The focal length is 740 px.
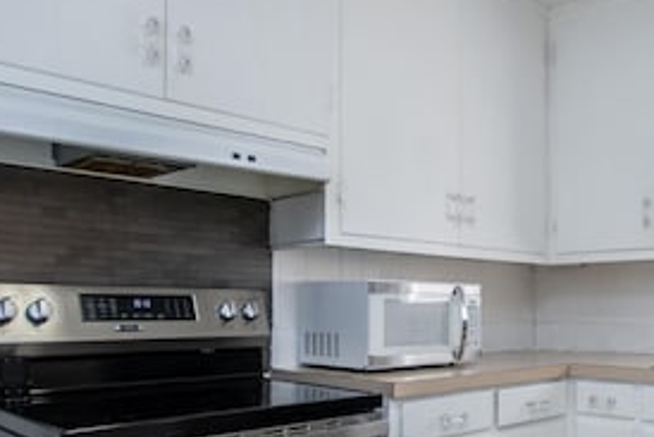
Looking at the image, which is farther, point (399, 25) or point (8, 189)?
point (399, 25)

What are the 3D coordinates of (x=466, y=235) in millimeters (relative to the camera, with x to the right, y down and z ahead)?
(545, 65, 2828)

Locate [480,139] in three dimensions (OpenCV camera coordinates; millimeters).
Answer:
(617, -311, 2926)

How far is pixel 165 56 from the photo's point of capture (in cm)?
211

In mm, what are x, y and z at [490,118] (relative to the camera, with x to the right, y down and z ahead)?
(667, -403, 2980)

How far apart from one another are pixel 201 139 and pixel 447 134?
1075 mm

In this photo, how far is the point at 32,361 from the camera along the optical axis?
6.67ft

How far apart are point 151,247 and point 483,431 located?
1.16 m

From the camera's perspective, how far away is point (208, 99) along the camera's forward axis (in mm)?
2172

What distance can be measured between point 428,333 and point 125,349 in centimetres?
89

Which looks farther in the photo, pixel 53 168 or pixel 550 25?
pixel 550 25

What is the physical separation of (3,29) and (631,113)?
7.17 ft

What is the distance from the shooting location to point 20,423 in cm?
165

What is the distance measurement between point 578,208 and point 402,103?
3.14ft

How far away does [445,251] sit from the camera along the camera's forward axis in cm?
275

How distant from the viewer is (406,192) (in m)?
2.63

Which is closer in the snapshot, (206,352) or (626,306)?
(206,352)

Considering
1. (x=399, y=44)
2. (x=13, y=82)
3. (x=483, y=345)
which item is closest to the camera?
(x=13, y=82)

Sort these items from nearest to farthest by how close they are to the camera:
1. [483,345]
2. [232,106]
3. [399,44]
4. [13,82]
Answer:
[13,82], [232,106], [399,44], [483,345]

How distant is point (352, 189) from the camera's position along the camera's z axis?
97.4 inches

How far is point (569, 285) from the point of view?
3.39m

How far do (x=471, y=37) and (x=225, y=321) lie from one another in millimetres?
1460

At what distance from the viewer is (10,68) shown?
6.16 ft
